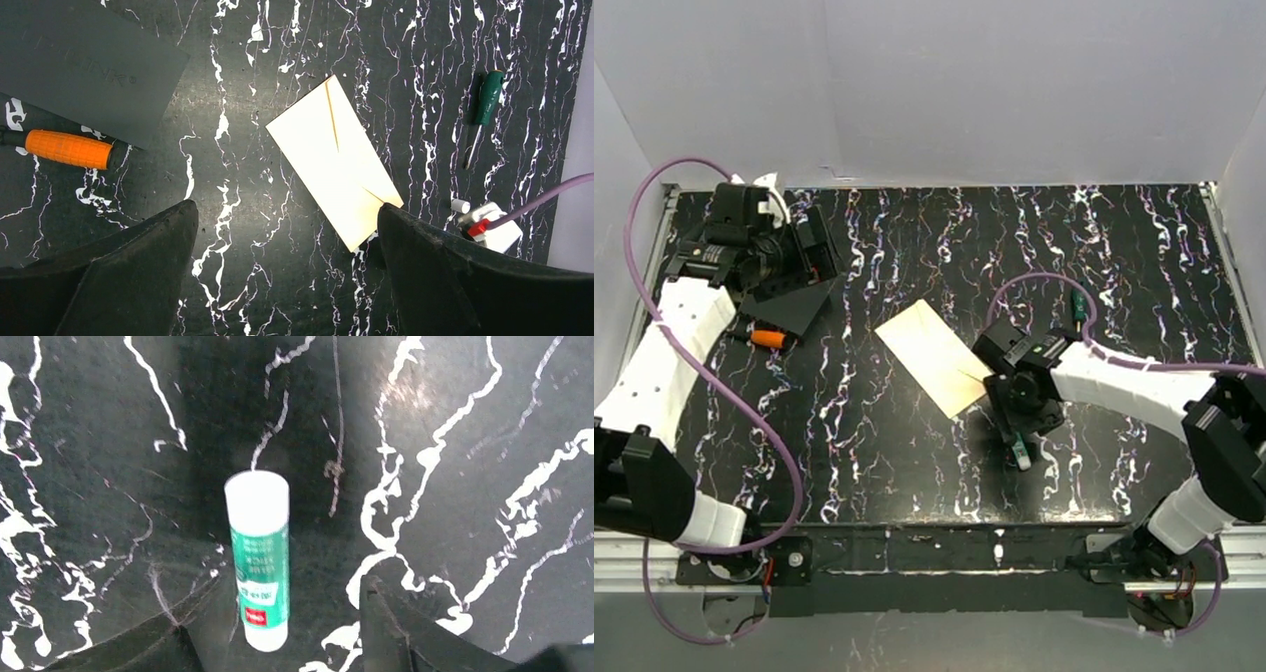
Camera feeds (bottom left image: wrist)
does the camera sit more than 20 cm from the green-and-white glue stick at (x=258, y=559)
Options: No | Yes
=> No
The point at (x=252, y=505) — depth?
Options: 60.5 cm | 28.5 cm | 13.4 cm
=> 13.4 cm
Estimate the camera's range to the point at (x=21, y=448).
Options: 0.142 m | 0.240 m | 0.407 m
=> 0.142 m
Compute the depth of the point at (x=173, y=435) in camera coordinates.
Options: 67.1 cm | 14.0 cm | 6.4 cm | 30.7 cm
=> 14.0 cm
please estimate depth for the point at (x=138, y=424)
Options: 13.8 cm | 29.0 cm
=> 13.8 cm
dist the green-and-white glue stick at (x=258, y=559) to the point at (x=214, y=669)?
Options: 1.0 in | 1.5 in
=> 1.5 in
